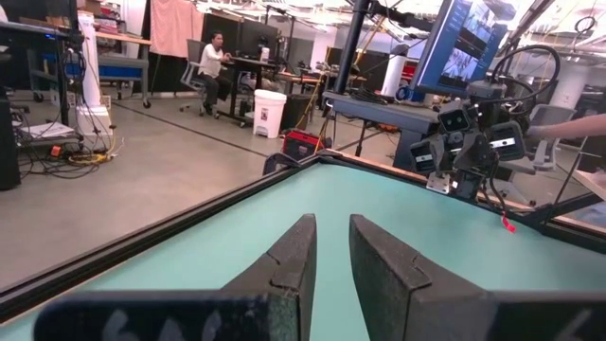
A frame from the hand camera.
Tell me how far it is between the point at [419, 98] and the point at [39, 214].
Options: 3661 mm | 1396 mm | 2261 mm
2261 mm
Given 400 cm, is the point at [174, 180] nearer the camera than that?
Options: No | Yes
Yes
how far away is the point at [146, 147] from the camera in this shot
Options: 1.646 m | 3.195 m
3.195 m
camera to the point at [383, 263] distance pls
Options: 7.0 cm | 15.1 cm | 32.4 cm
7.0 cm
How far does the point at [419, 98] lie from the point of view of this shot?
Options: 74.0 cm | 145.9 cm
145.9 cm
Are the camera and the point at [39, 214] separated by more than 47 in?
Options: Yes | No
Yes
